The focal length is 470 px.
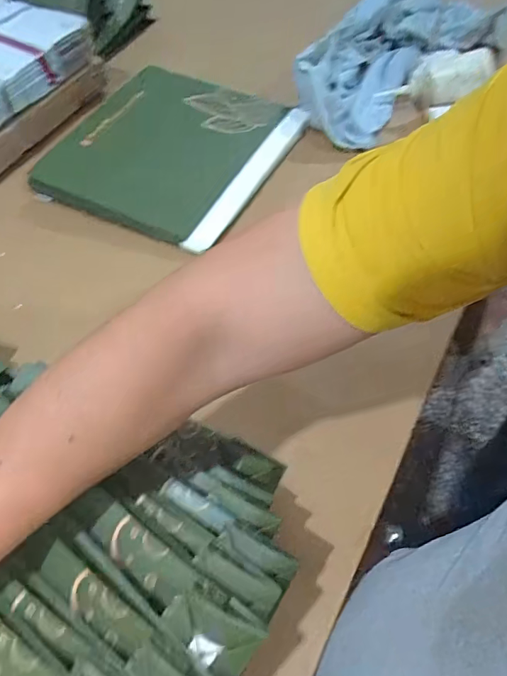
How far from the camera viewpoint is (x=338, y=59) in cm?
78.8

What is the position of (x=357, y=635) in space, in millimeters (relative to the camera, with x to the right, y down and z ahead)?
(83, 238, 376)

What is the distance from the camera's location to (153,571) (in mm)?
302

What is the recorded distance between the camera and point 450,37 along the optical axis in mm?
794

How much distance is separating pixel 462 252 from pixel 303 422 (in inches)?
11.43

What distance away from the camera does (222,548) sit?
318 millimetres

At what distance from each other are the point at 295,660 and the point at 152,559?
170mm

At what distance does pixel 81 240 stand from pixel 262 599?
543 millimetres

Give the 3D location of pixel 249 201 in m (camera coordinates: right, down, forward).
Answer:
(-0.005, -0.194, 0.680)

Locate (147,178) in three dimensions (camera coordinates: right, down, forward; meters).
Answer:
(-0.168, -0.253, 0.756)

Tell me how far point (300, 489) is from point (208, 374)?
23.2 cm

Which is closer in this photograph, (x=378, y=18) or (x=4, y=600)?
(x=4, y=600)

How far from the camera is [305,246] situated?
230mm

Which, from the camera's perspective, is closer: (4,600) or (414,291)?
(414,291)

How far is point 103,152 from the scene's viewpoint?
2.314 ft

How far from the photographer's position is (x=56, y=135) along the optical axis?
76.3cm

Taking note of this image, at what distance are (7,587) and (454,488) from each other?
1.022 meters

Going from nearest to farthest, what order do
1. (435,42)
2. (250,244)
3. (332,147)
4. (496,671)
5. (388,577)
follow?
(250,244), (496,671), (388,577), (332,147), (435,42)

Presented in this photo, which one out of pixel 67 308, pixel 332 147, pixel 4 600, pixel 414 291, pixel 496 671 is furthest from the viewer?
pixel 332 147

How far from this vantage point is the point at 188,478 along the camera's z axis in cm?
37.0

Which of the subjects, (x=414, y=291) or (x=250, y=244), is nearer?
(x=414, y=291)

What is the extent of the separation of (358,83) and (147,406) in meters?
0.733

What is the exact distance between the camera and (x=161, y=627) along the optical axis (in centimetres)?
28.0
